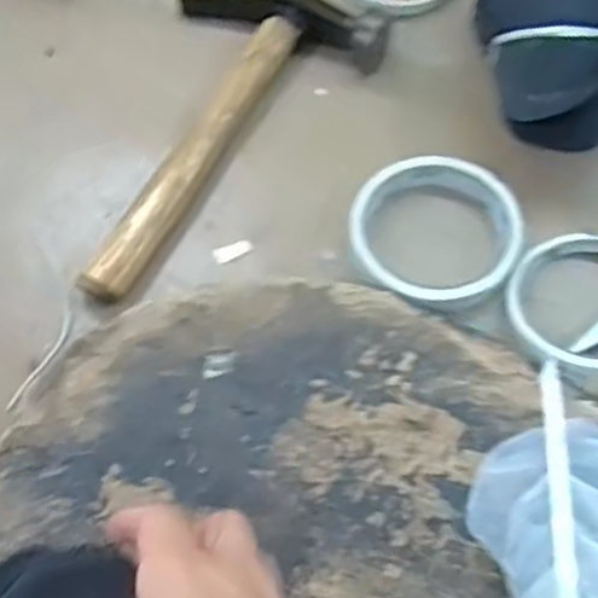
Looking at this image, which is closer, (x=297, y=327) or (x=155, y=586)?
(x=155, y=586)

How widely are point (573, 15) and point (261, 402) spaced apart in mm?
266

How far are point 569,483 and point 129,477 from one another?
20.2 cm

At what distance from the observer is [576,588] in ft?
1.072

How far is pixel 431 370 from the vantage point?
39.5 cm

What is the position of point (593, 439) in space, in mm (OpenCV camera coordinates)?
(135, 64, 362)

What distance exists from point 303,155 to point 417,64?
0.095 meters

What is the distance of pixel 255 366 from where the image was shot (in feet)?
1.301

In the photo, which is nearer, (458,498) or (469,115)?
(458,498)

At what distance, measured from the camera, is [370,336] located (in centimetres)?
40.4

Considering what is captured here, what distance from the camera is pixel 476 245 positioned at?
17.41 inches

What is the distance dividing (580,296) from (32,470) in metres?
0.295

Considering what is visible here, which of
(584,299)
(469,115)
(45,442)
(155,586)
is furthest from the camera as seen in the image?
(469,115)

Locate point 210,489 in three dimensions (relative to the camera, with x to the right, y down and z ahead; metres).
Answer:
(-0.042, 0.090, 0.369)

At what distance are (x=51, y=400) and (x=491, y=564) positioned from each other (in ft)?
0.730

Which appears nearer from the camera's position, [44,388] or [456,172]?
[44,388]

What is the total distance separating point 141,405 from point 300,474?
85 millimetres

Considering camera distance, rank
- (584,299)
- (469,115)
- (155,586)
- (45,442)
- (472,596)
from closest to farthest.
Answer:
(155,586)
(472,596)
(45,442)
(584,299)
(469,115)

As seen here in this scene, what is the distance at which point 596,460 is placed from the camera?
358mm

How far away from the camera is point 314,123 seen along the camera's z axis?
19.42 inches

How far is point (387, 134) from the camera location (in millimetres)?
492

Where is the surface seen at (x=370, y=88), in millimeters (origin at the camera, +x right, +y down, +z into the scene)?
(43, -127, 506)

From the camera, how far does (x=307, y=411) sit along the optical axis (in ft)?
1.265
